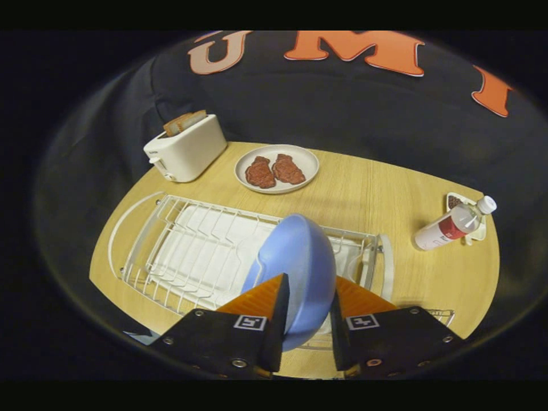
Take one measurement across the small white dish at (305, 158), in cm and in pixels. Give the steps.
Real size ≈ 20.0 cm
Edge pixels: (234, 169), (318, 169)
Apparent size = 318 − 234 = 84 px
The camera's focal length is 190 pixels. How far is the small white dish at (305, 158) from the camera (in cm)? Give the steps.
Distance = focal length × real size / apparent size = 190 × 20.0 / 84 = 45.2 cm
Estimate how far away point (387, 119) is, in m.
0.39
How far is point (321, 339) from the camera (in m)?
0.24
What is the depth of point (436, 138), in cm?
37.1
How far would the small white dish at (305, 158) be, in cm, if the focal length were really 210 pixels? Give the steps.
Distance = focal length × real size / apparent size = 210 × 20.0 / 84 = 50.0 cm
